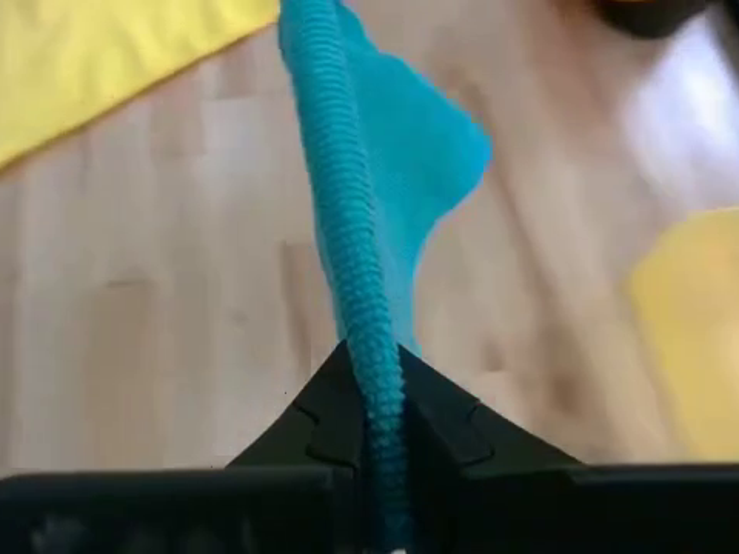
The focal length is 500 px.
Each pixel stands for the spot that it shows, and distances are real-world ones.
How distant is the point at x=487, y=239 from the point at x=244, y=353? A rough figure will do. Spell it out.

Eighteen centimetres

i need the depth for the point at x=611, y=157
A rough figure will do. Spell it out.

Thirty-nine centimetres

For the log: distance between the point at x=611, y=157 and the point at x=270, y=447? A rough figure will do. Spell it out.

Thirty-nine centimetres

Which is closer: the point at x=244, y=353, the point at x=270, y=447?

The point at x=270, y=447

Checking: how far is the point at x=487, y=239 from my camera right now? A rough figure will do. Spell it out.

Thirty-six centimetres

How far off is the point at x=381, y=465 from whoever took this picture? A rough figure will do. Spell it out.

Eight centimetres

